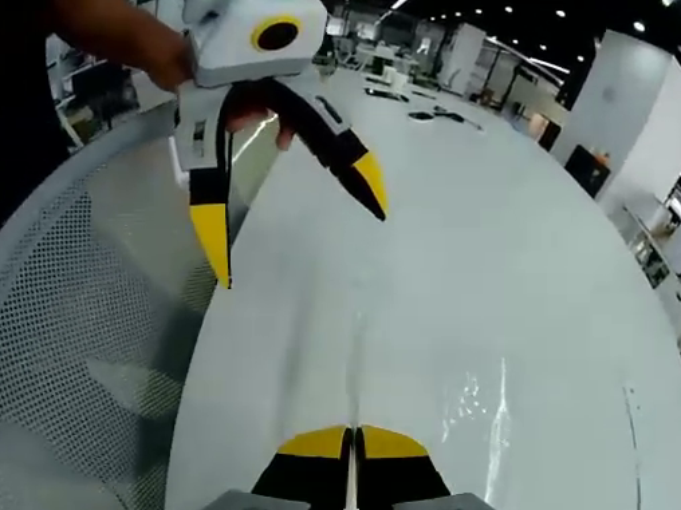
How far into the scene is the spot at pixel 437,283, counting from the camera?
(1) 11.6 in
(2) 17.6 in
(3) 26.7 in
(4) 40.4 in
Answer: (1)
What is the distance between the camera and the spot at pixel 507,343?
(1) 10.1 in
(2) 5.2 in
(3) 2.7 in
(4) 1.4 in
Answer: (1)
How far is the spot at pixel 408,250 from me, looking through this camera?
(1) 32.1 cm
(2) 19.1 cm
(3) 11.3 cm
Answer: (1)
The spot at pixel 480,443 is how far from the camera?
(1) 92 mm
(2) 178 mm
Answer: (2)
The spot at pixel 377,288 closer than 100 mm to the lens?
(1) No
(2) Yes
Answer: (1)
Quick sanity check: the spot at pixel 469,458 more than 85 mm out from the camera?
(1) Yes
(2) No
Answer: (1)
